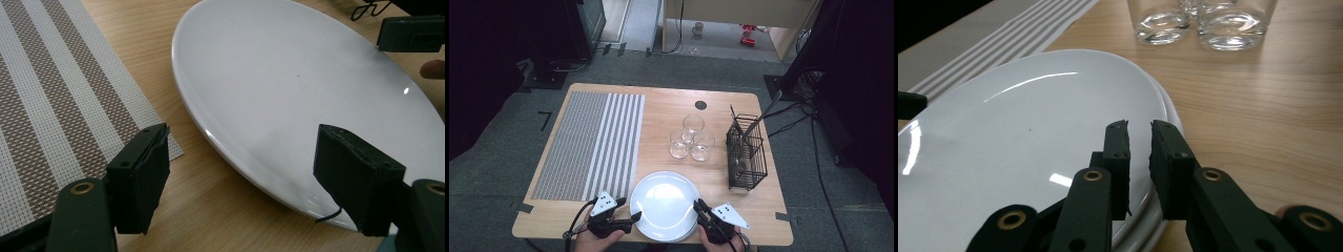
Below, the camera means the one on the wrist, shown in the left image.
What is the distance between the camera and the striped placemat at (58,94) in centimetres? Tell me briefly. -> The camera is 13.0 cm from the striped placemat at (58,94).
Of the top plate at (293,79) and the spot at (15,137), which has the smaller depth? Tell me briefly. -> The spot at (15,137), I think.
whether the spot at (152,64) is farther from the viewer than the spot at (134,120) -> yes
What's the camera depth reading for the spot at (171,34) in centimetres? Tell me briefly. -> Looks like 18.9 cm.
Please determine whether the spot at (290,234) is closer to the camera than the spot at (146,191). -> no
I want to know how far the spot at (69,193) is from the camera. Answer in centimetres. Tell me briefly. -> It's 5.9 cm away.
